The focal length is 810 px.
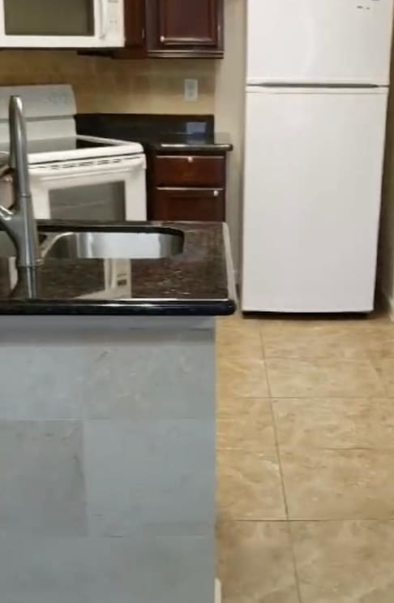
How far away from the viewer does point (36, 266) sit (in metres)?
1.80

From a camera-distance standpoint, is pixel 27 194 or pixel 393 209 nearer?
pixel 27 194

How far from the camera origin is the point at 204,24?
410 centimetres

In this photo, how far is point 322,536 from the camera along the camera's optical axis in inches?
92.9

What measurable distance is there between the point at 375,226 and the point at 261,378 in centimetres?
112

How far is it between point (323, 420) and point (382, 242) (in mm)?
1690

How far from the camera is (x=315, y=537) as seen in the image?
2.35 m

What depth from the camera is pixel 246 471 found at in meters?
2.71

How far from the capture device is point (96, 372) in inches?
67.2

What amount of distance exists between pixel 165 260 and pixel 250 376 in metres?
1.68

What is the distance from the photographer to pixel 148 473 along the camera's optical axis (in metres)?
1.77

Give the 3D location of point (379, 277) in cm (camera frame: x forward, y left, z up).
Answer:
(456, -103, 13)

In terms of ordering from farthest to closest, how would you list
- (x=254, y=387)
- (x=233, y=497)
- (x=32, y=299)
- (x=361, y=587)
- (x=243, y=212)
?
(x=243, y=212), (x=254, y=387), (x=233, y=497), (x=361, y=587), (x=32, y=299)

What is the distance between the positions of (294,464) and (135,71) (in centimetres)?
262

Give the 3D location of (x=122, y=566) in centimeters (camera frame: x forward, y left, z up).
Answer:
(183, 17, -60)

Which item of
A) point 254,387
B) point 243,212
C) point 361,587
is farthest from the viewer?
point 243,212

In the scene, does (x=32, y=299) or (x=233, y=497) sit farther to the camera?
(x=233, y=497)

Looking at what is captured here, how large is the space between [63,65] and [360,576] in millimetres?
3275

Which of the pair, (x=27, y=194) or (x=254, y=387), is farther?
(x=254, y=387)

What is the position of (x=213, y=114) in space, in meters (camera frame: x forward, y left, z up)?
(4.54, -0.09, 1.05)

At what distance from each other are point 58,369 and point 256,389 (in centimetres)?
176

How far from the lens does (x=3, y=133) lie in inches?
166

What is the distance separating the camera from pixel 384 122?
394 cm
